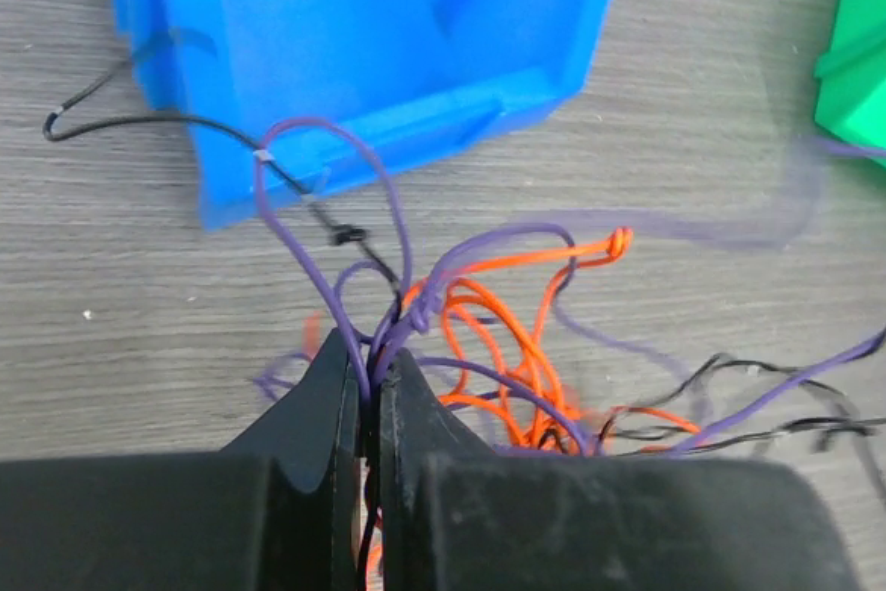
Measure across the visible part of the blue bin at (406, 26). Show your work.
Physical size ≈ 16.3 cm
Opposite edges: (131, 44), (594, 44)
Size in the image = 594 - 131 = 463 px
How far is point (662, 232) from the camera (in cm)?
32.4
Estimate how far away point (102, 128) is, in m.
0.250
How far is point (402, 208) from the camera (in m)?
0.282
